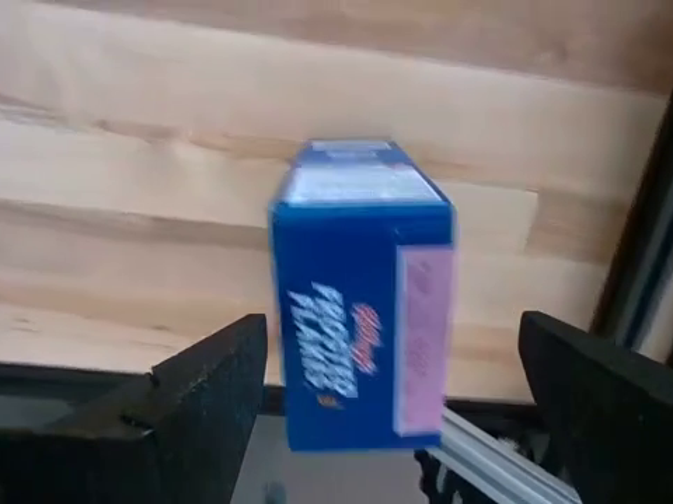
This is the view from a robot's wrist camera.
### Find the left/right offset of the blue cereal box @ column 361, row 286 relative to the tips of the gripper.
1.0 centimetres to the left.

### Depth to the blue cereal box, please.
11.0 centimetres.

